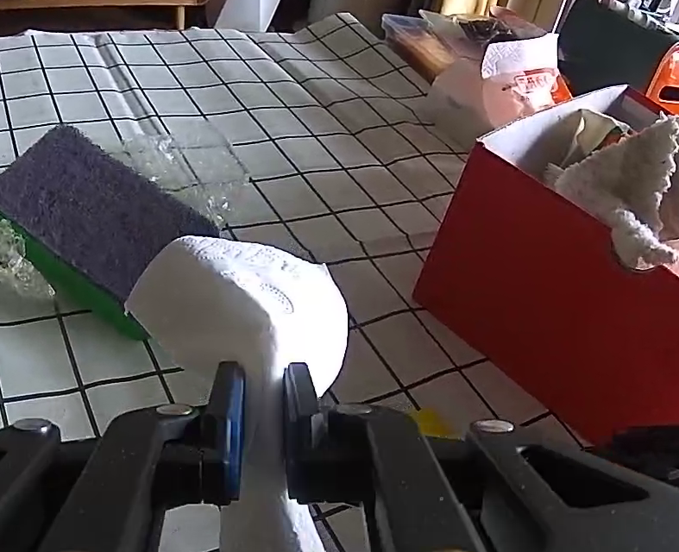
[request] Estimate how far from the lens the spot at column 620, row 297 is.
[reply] About 0.299 m.
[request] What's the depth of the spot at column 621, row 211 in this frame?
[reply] About 0.290 m.
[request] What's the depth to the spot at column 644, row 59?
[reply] About 0.610 m.
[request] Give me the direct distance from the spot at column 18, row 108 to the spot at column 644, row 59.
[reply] About 0.606 m.
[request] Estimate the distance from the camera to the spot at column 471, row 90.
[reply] About 0.530 m.
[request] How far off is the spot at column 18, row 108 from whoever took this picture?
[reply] About 0.432 m.
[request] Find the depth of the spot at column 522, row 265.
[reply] About 0.333 m.
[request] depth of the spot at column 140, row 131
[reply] About 0.451 m.
